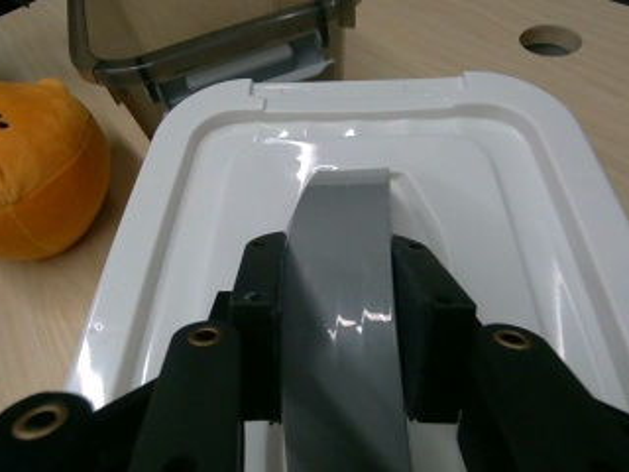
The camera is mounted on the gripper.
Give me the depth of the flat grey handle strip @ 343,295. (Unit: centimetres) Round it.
8 cm
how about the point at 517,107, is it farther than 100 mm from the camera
yes
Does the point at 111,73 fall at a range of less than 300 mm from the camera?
yes
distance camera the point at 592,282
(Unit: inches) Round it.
5 in
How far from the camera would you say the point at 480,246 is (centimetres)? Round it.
15 cm
